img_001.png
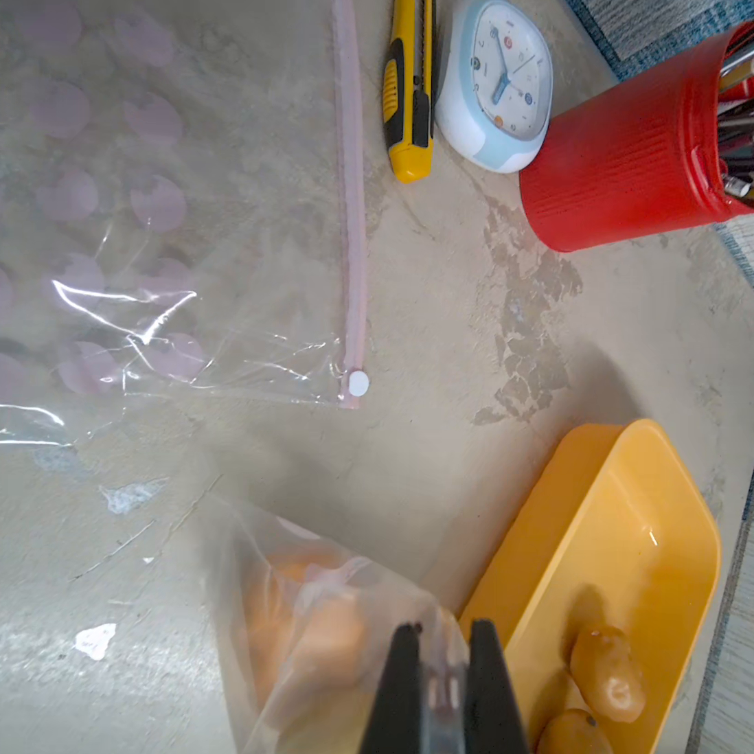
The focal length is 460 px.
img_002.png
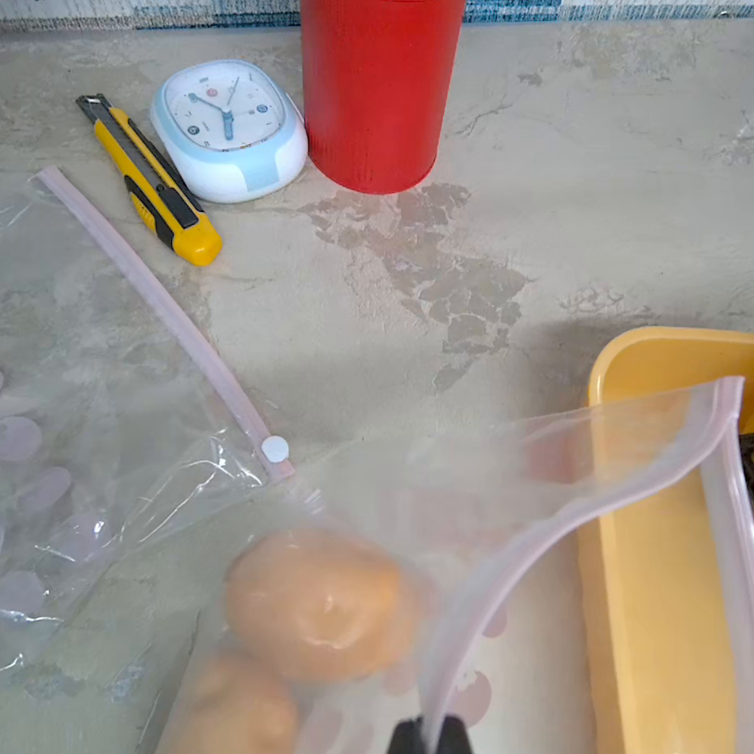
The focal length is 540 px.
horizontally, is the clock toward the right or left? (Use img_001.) right
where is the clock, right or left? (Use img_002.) left
